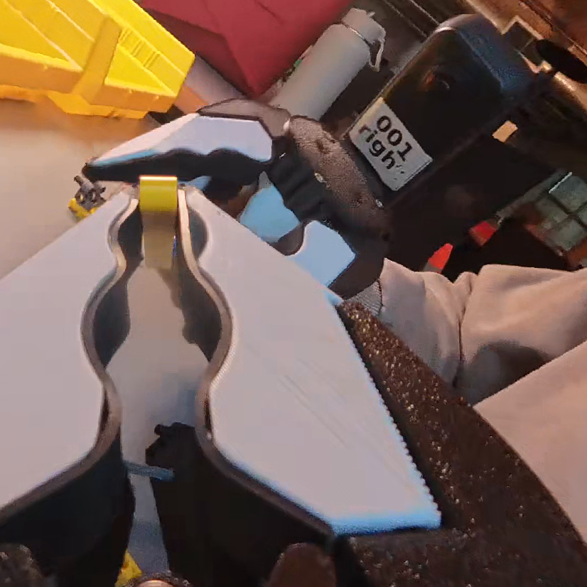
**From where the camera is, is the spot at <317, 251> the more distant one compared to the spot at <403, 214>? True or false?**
false

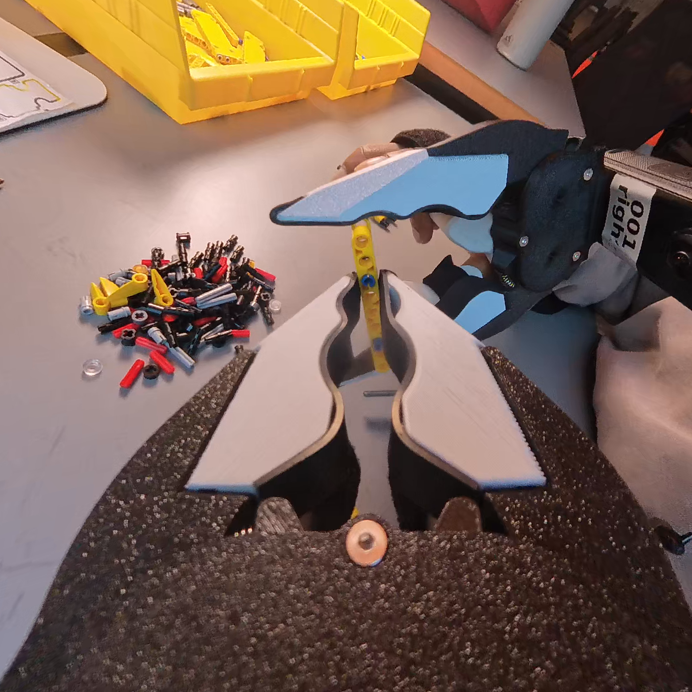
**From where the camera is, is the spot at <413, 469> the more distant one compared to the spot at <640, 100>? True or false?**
false

